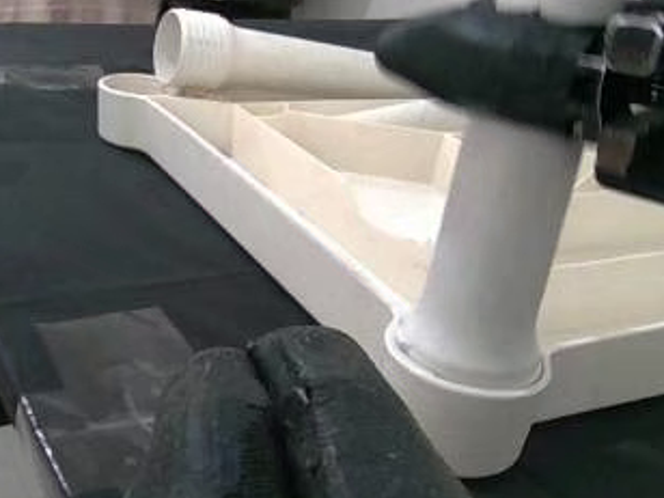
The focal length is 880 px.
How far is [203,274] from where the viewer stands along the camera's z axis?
16.09 inches

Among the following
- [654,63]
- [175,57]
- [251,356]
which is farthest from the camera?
[175,57]

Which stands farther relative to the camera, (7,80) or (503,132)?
(7,80)

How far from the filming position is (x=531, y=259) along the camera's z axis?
0.280 meters

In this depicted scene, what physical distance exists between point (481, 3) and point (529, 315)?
99mm

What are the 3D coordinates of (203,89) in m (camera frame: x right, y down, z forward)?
(-0.080, -0.100, 0.548)

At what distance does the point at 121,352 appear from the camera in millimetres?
337

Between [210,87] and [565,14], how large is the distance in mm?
329

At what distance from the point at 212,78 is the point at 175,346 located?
242 millimetres

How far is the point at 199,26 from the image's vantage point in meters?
0.533

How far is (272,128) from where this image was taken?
504 millimetres

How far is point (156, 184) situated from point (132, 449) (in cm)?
24.4

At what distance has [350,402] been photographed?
0.078m

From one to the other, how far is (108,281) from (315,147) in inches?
7.69

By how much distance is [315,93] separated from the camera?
0.583 metres

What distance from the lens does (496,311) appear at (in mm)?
284

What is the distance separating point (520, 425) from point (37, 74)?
0.488 m

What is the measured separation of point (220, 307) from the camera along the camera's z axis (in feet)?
1.257

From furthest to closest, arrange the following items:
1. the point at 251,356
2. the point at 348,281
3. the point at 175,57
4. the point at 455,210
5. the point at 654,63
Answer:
1. the point at 175,57
2. the point at 348,281
3. the point at 455,210
4. the point at 654,63
5. the point at 251,356

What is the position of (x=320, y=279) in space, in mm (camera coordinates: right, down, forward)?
(-5, 13, 372)

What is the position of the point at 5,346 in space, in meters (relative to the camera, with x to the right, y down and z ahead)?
(-0.127, 0.038, 0.329)

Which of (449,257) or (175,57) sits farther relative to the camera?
(175,57)

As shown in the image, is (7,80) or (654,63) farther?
(7,80)
